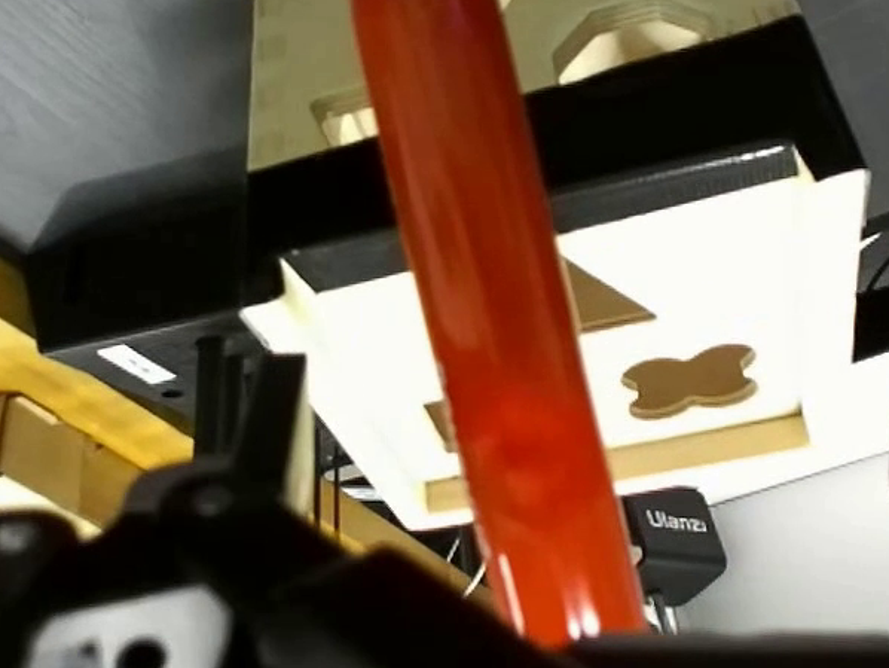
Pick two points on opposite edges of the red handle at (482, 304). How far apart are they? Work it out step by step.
Actual size: about 1.9 cm
Endpoints: (426, 318), (566, 284)
Apparent size = sqrt((566 - 426)^2 + (318 - 284)^2) = 144 px
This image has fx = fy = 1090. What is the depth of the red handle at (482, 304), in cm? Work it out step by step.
Distance = focal length * actual size / apparent size = 1090 * 1.9 / 144 = 14.4 cm
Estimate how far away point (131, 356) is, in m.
0.449
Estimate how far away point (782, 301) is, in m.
0.284
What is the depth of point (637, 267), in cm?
27.1
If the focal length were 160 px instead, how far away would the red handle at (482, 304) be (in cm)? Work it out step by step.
Distance = focal length * actual size / apparent size = 160 * 1.9 / 144 = 2.1 cm
